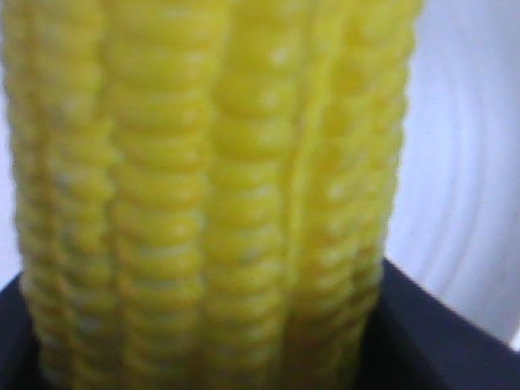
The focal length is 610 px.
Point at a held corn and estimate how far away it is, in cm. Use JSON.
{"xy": [216, 149], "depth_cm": 6.6}
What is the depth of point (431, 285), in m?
0.168
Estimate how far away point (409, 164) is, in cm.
17.0
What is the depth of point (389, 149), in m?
0.076
